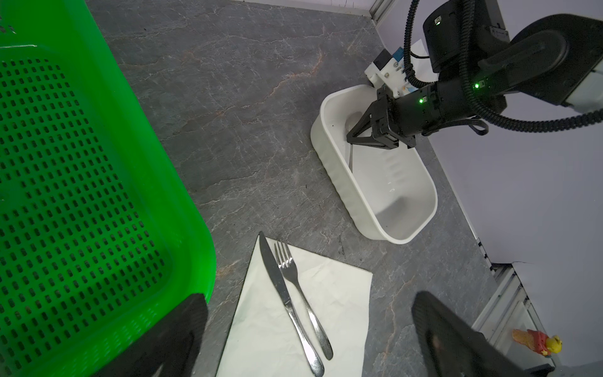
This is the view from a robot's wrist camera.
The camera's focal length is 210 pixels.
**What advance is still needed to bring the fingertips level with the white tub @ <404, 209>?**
28 centimeters

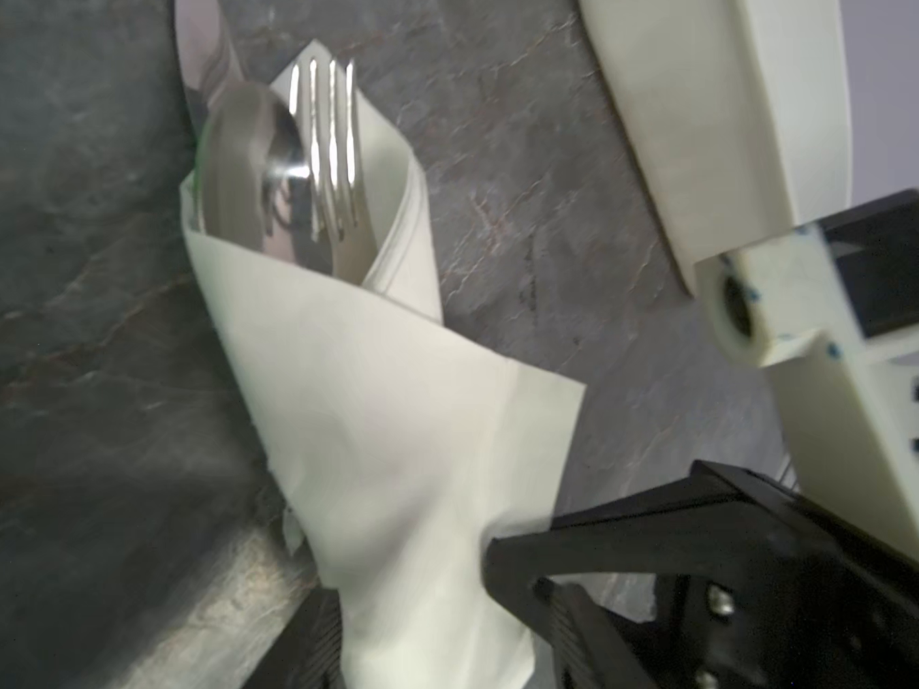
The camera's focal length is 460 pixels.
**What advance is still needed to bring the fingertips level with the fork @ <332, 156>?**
8 centimeters

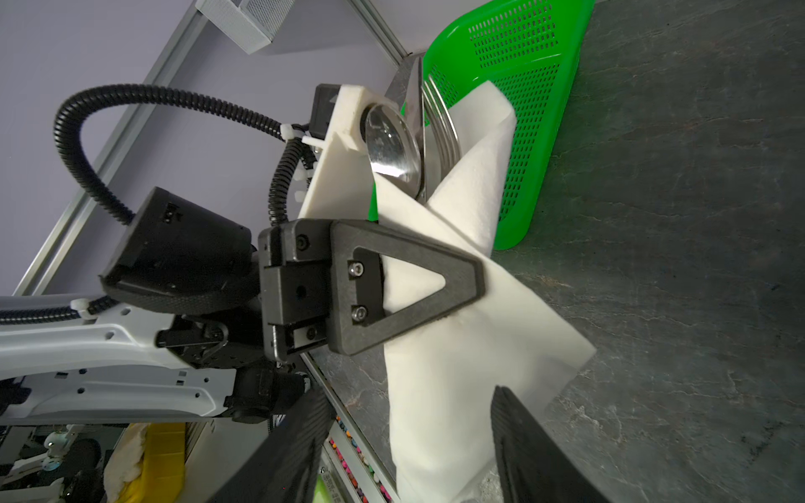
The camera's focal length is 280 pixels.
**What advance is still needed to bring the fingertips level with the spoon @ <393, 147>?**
9 centimeters

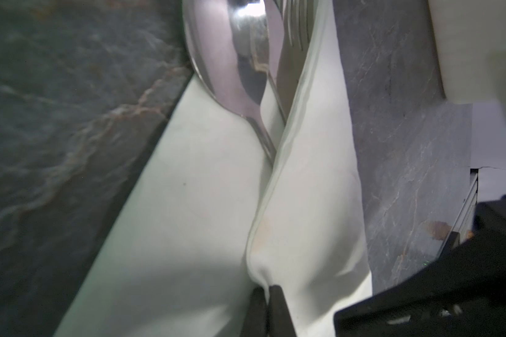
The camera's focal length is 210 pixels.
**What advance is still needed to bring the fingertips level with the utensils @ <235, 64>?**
3 centimeters

